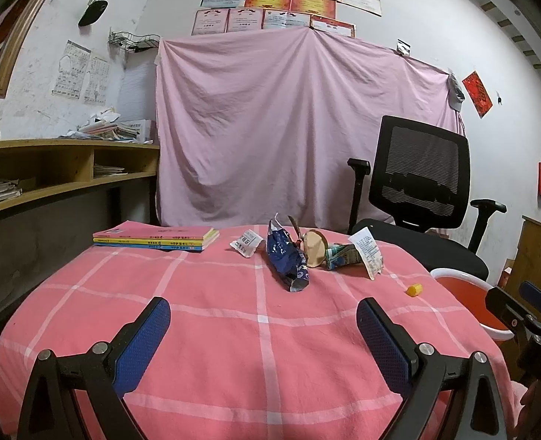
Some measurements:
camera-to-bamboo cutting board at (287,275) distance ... Not found
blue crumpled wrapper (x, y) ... (288,261)
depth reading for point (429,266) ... 18.9 inches
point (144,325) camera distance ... 3.1 inches
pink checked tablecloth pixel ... (223,337)
